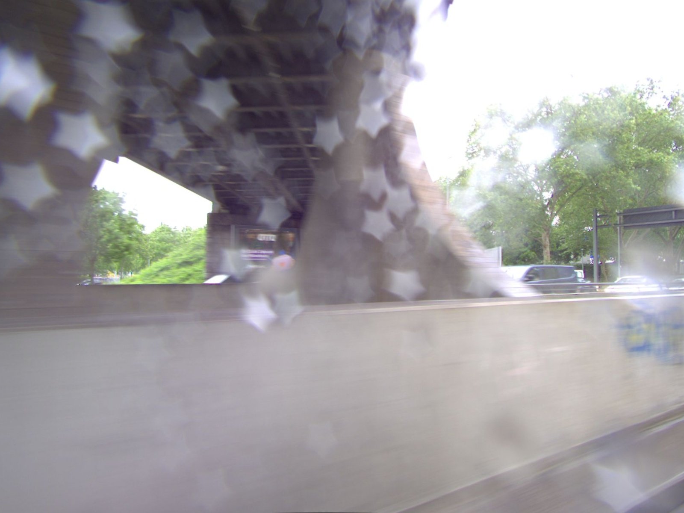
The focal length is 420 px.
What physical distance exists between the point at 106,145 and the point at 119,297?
167 inches

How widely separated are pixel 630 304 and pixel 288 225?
58.4 feet

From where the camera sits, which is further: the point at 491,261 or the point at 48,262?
the point at 491,261

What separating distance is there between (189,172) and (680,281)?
26.5m

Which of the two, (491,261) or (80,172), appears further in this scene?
(491,261)

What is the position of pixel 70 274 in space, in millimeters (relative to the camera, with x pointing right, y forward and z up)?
(-1749, 2648, -114)

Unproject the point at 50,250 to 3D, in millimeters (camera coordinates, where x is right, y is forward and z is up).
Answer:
(-1977, 2790, 40)

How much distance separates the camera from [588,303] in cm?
1827

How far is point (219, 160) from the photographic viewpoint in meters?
15.1

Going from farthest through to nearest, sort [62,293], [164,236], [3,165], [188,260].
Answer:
[164,236] > [188,260] > [3,165] > [62,293]

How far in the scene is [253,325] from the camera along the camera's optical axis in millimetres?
9985

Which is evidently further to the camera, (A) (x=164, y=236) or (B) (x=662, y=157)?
(A) (x=164, y=236)

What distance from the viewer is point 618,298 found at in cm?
1962

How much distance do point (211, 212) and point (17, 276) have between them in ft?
68.2

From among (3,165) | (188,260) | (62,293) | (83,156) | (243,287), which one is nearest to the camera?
(62,293)

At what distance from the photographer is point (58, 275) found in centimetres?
264

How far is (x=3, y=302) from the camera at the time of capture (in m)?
2.31

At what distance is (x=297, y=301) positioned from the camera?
27.7ft

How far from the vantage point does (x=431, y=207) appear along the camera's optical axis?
564 centimetres

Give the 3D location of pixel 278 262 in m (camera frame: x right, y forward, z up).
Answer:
(-3.66, 24.20, -0.34)

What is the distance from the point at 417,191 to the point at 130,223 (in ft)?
112

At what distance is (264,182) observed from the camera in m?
18.0

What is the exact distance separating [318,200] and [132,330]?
4.67 m
